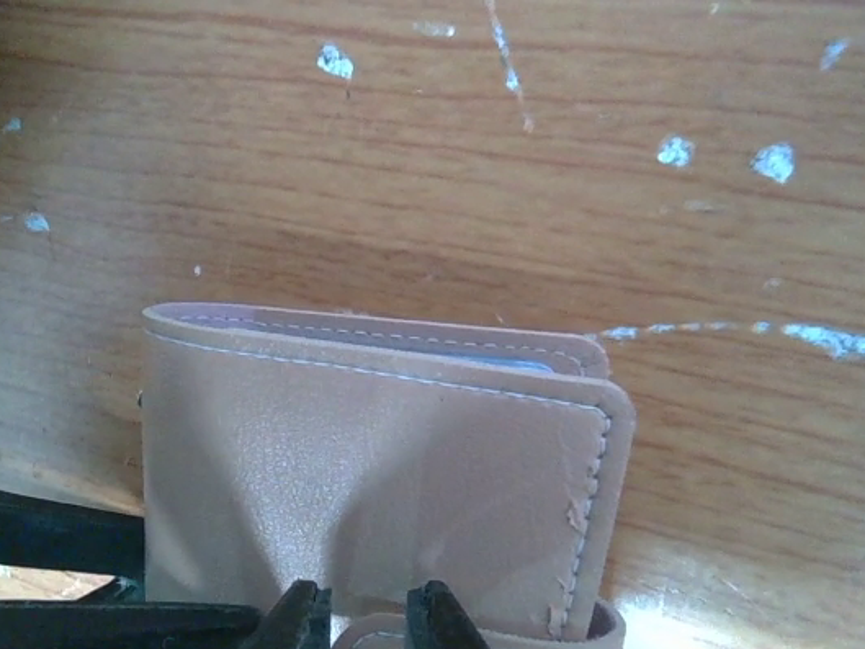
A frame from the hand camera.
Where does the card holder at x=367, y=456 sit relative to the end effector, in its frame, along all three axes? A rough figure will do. 0 cm to the left, 2 cm up and 1 cm forward
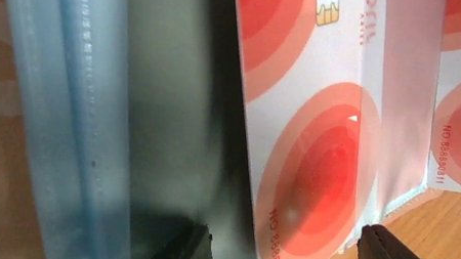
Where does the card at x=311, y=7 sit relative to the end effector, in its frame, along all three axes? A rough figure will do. 1 cm to the right, 5 cm up and 2 cm forward
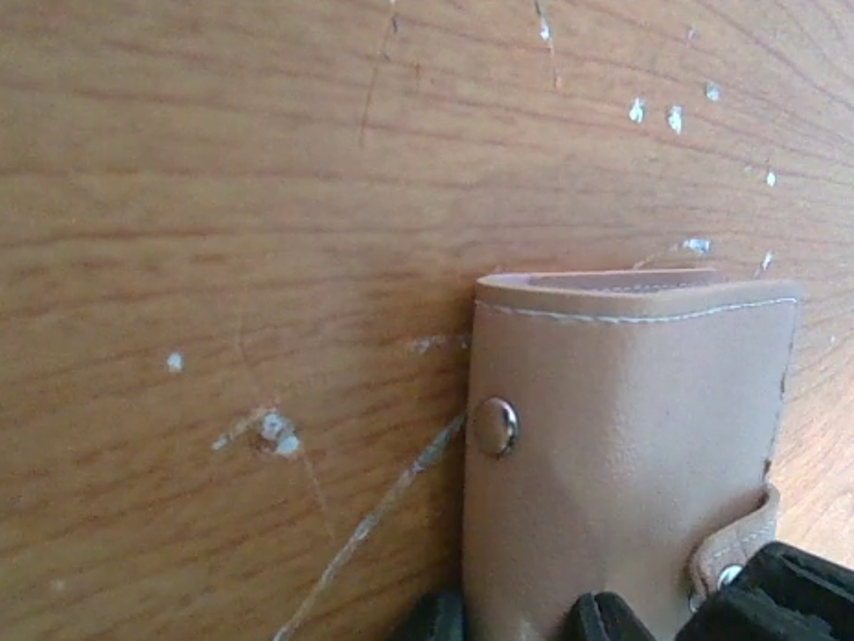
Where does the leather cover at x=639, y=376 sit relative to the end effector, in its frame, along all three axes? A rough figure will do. 1 cm to the right, 4 cm up and 1 cm forward
